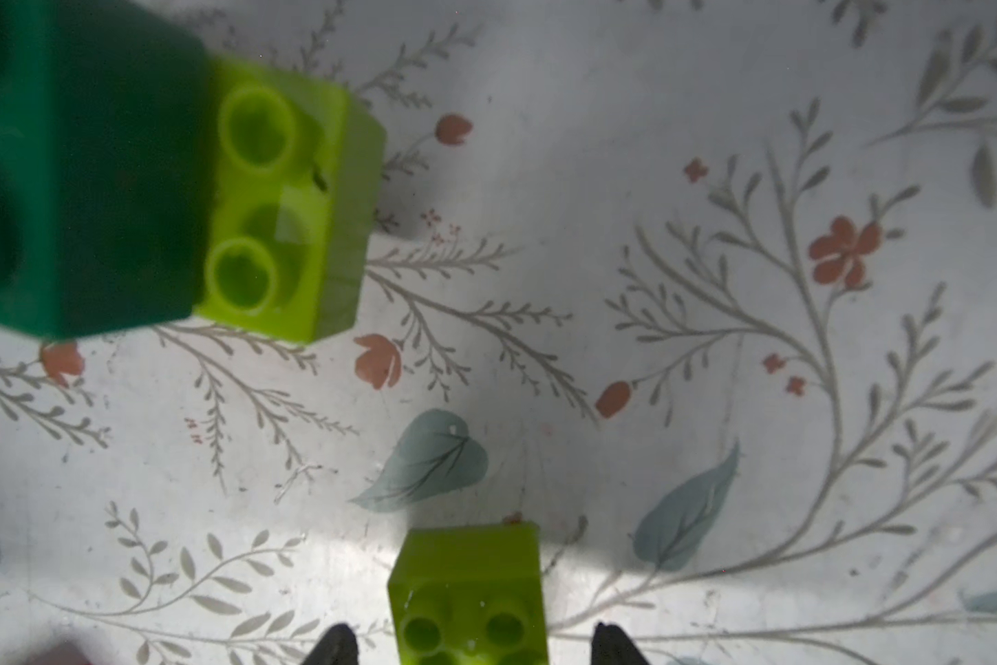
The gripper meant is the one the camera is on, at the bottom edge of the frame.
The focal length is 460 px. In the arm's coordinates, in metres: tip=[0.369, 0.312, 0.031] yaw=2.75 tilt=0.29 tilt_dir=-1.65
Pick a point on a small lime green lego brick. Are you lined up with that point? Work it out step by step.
Small lime green lego brick: at (468, 612)
Where the gripper would land: (482, 652)
Gap right in the image ≈ -0.003 m
Gap up in the image ≈ 0.010 m
Image right, in the arm's axes = (cos(yaw), sin(yaw)) = (cos(2.75), sin(2.75)) = (-0.924, 0.382)
Image up, in the arm's axes = (-sin(yaw), cos(yaw)) = (-0.382, -0.924)
Move = gap right · image right + gap up · image up = -0.003 · (-0.924, 0.382) + 0.010 · (-0.382, -0.924) = (-0.001, -0.010) m
Target = tip + move = (0.369, 0.312) + (-0.001, -0.010) = (0.368, 0.302) m
Length of the move = √((-0.001)² + (-0.010)²) = 0.010 m
Lined up (within 0.02 m)? 0.010 < 0.02, so yes
